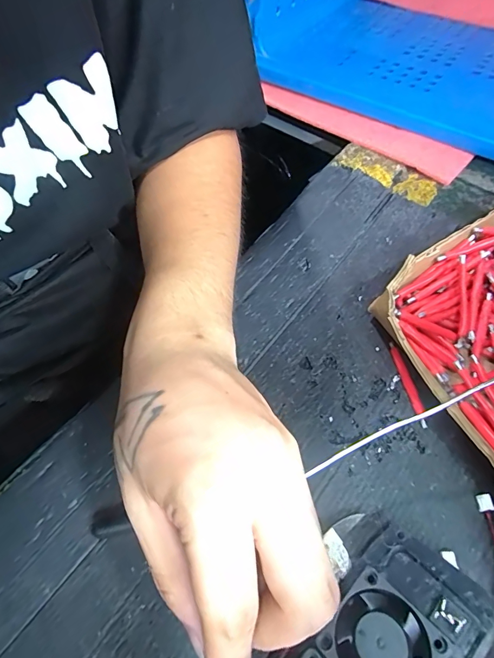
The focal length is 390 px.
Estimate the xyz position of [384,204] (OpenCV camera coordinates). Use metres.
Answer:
(0.116, -0.105, 0.330)

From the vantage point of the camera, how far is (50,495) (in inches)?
9.03

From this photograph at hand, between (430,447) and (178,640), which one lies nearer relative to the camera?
(178,640)

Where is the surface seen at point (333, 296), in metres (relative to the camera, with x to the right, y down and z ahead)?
(0.064, -0.024, 0.291)

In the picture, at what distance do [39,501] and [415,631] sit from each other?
0.667 ft

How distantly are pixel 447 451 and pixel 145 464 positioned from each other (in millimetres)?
180

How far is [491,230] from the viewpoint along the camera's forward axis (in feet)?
0.880

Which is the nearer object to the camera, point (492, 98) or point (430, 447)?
point (430, 447)

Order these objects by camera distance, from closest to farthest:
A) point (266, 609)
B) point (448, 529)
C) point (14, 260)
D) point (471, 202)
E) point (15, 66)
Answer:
point (266, 609) < point (15, 66) < point (448, 529) < point (14, 260) < point (471, 202)

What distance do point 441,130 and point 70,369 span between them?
39.7 centimetres

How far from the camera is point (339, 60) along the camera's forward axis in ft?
1.387

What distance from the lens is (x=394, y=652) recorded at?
161mm

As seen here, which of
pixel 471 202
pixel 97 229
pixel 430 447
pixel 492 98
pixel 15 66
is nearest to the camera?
pixel 15 66

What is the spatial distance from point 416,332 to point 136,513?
0.190m

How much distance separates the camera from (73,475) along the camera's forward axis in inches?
9.28

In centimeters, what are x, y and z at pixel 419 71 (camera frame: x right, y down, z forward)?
(17.4, -26.1, 39.6)

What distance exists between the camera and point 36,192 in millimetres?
228

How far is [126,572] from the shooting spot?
8.29 inches

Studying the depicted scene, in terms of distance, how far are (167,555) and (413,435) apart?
15.8cm

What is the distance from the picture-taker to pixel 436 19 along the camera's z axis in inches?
18.30

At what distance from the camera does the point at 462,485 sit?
0.223 m

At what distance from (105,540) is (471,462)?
0.699 ft

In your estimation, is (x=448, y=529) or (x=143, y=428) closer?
(x=143, y=428)
